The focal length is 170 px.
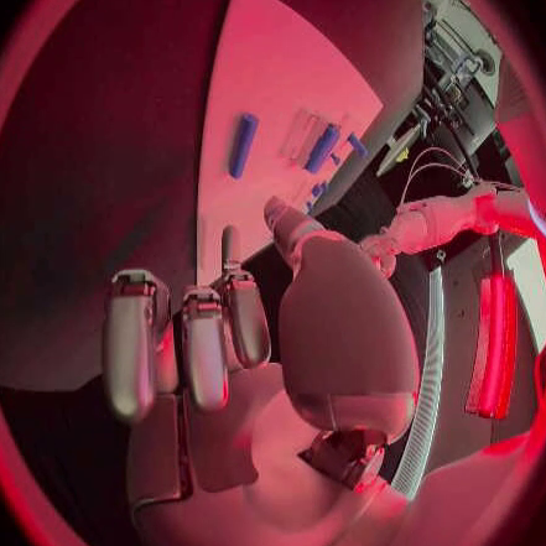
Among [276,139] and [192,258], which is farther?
[192,258]

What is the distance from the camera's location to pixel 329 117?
0.615 feet

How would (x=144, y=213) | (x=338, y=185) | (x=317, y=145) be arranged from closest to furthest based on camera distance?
(x=144, y=213) < (x=317, y=145) < (x=338, y=185)

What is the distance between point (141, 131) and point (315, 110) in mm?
184

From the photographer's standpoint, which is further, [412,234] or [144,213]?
[412,234]

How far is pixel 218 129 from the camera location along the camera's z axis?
109 millimetres

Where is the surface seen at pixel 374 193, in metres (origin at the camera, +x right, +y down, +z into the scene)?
(1.328, -0.820, 1.838)

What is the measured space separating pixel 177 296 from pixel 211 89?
277 mm

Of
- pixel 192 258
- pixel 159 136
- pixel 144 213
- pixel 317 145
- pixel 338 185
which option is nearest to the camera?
pixel 159 136

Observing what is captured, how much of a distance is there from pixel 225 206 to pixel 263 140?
0.259 feet

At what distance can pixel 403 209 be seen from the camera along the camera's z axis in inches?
14.34

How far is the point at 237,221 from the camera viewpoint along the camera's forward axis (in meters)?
0.243

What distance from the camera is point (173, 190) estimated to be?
4.92 inches

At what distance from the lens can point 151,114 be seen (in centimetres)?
6.7

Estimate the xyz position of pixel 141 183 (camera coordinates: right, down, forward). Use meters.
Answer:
(-0.100, -0.054, 0.096)

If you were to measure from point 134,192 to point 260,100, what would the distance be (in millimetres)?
119

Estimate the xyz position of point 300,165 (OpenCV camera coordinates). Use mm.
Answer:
(39, -122, 214)

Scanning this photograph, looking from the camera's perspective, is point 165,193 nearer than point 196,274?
Yes

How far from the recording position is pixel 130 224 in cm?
11.1

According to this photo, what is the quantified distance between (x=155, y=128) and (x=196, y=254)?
0.171 meters

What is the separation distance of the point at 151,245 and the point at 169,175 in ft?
0.239

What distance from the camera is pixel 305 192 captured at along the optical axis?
35.5cm

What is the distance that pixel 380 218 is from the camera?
6.020 ft
